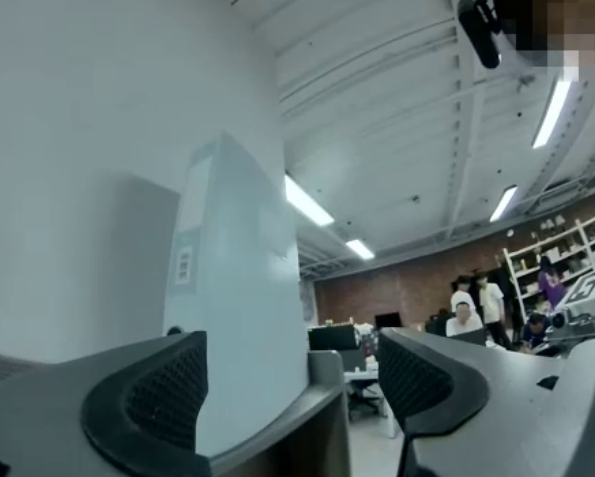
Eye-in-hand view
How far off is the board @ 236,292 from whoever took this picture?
About 18.9 cm.
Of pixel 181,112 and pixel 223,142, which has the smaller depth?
Pixel 223,142.
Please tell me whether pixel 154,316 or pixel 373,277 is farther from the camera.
Pixel 373,277.
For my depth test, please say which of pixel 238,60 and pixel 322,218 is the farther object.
Pixel 322,218.
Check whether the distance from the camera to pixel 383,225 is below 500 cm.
Yes.
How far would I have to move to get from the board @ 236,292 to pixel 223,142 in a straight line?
About 17.3 cm.
